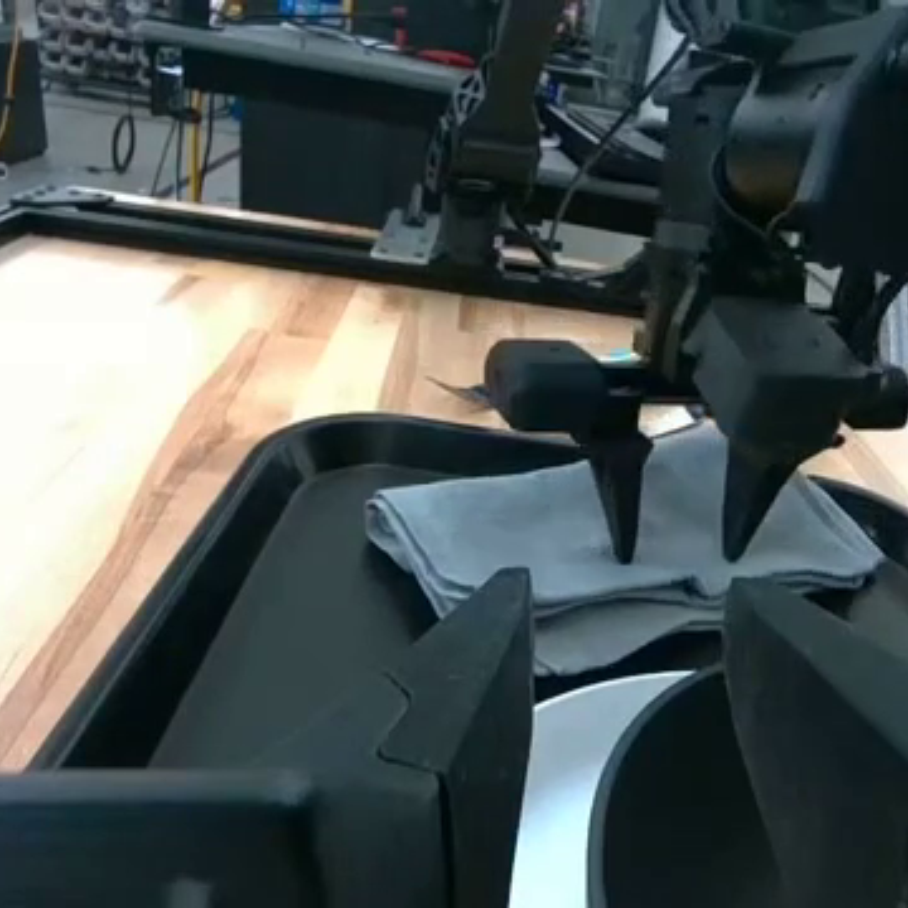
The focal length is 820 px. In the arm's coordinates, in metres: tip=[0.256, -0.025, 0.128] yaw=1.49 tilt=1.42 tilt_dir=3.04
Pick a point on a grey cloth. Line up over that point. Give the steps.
Grey cloth: at (500, 535)
Where the gripper would land: below the picture
Error right in the picture: about -0.013 m
Error up in the picture: about 0.223 m
Picture right, in the arm's axes = (cos(yaw), sin(yaw)) = (cos(1.49), sin(1.49)) = (0.081, 0.997)
Picture up, in the arm's axes = (-sin(yaw), cos(yaw)) = (-0.997, 0.081)
Move = error right * picture right + error up * picture up = -0.013 * (0.081, 0.997) + 0.223 * (-0.997, 0.081) = (-0.223, 0.005) m
Goal = tip + move = (0.256, -0.025) + (-0.223, 0.005) = (0.033, -0.020) m
Distance to move = sqrt((-0.223)^2 + 0.005^2) = 0.223 m
Lined up already (within 0.02 m)? 0.223 >= 0.02, so no
